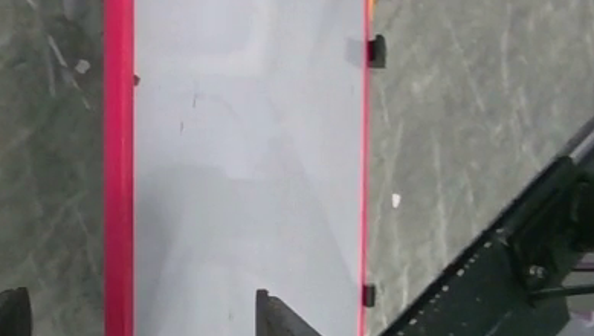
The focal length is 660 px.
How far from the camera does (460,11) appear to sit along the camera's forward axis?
1.735 ft

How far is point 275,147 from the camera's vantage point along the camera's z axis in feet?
0.87

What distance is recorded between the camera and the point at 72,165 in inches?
12.60

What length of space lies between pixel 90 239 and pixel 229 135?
5.64 inches

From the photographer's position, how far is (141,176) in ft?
0.54

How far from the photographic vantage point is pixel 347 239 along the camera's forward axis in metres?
0.39

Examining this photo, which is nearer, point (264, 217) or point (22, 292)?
point (22, 292)

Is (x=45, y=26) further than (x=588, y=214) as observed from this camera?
No

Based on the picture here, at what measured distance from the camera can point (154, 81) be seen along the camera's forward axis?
0.17m

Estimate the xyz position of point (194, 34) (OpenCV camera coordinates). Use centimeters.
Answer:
(-3.0, -3.9, 19.4)

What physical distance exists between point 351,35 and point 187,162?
9.04 inches

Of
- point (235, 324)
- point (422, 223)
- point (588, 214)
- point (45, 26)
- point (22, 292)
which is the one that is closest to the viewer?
point (22, 292)

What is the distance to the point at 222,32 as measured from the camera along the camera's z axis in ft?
0.70

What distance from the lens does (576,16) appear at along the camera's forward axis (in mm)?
634

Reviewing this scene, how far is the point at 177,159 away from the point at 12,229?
15.8 centimetres

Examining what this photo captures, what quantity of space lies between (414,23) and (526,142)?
159 millimetres

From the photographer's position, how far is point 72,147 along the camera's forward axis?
320 mm

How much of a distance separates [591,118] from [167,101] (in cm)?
55.9

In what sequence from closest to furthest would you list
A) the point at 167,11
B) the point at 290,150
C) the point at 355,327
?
the point at 167,11 < the point at 290,150 < the point at 355,327

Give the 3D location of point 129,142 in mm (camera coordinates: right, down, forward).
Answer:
(-41, -6, 156)

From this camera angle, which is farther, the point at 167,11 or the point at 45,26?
the point at 45,26

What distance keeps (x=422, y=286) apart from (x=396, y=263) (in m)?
0.03

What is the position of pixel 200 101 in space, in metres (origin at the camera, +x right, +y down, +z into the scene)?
(-0.029, -0.020, 0.198)
